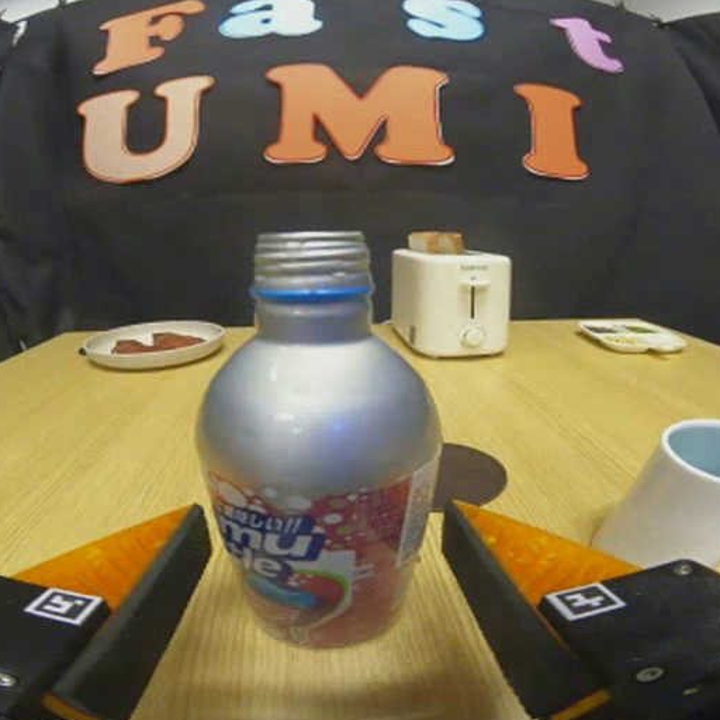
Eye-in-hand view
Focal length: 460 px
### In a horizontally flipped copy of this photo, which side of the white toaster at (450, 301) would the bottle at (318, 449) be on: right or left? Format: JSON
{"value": "right"}

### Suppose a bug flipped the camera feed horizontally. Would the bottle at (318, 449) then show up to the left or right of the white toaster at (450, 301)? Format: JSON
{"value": "right"}

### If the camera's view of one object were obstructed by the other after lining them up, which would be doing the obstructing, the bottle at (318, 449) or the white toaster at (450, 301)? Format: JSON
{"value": "the bottle"}

